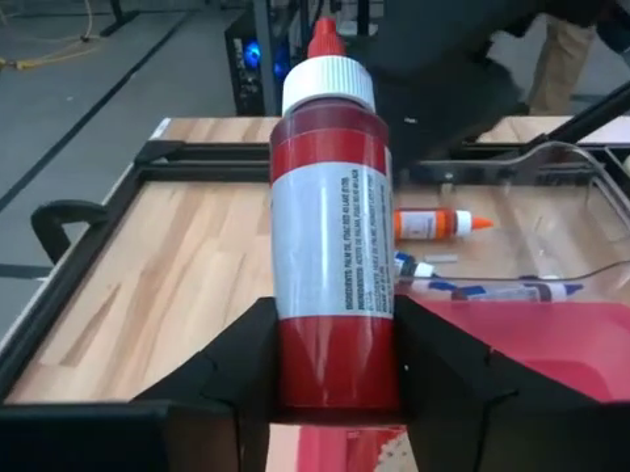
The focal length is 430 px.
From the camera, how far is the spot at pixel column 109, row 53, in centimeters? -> It's 386.5 cm away.
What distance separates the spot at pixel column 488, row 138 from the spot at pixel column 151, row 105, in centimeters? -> Just about 281.6 cm.
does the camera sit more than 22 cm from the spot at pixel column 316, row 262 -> no
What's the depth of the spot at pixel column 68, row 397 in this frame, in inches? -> 14.3 in from the camera.
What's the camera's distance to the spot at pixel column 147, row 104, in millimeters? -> It's 2980 mm away.
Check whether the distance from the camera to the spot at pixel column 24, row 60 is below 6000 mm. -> yes
